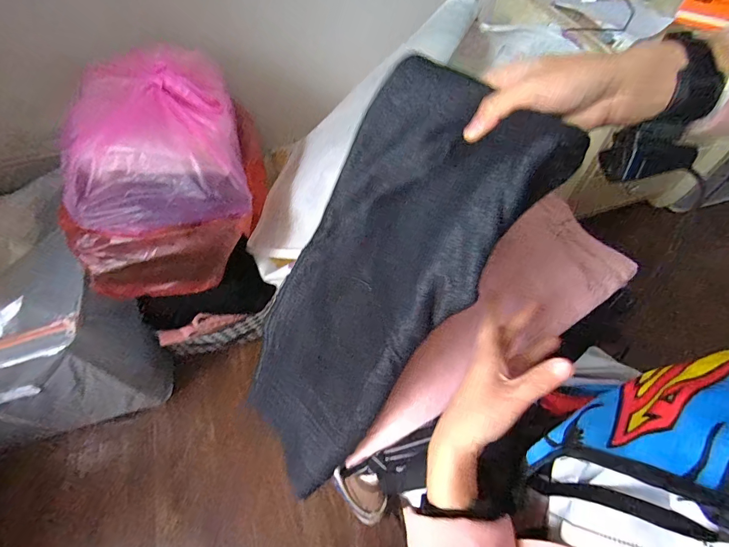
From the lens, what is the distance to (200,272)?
1.913 ft

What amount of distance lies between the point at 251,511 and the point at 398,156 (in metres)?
0.716

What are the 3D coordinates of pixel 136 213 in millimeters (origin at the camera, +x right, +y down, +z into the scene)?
(-322, -85, 524)

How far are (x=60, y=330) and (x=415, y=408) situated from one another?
1.709 ft

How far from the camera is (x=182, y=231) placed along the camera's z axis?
0.542 metres

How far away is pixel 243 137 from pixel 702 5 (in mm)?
883

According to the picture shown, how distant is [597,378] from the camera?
0.455 m

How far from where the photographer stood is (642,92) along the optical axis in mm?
260

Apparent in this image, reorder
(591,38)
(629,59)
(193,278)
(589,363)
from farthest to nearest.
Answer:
1. (591,38)
2. (193,278)
3. (589,363)
4. (629,59)

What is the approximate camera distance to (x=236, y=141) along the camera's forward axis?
61.3 centimetres

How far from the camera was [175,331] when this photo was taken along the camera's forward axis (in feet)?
2.194

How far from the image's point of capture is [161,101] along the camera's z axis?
1.804 ft

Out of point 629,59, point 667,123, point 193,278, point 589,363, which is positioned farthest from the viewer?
point 193,278

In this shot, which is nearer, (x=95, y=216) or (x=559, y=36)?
(x=95, y=216)

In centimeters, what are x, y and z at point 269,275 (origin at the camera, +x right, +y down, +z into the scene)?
(-16.0, 0.3, 62.1)

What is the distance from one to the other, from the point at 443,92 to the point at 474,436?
10.75 inches

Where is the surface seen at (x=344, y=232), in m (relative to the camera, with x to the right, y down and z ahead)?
(-0.019, -0.040, 0.363)

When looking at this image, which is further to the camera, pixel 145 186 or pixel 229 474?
pixel 229 474

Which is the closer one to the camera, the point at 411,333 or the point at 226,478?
the point at 411,333

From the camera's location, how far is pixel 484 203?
23.4 centimetres

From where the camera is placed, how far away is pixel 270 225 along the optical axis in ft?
2.252

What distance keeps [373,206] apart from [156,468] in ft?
2.475

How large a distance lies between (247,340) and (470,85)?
0.706m
